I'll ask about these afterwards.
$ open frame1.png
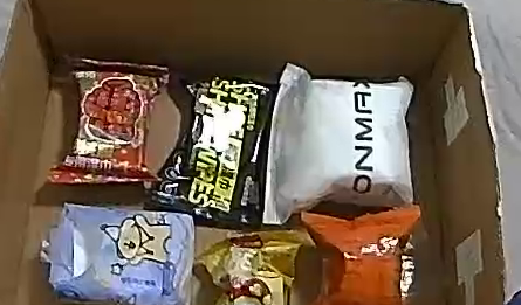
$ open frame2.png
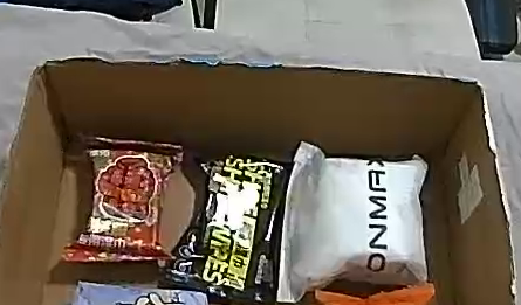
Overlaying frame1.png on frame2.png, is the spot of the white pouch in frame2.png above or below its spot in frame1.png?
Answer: below
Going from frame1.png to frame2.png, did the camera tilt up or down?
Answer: up
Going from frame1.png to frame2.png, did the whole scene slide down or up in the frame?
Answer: down
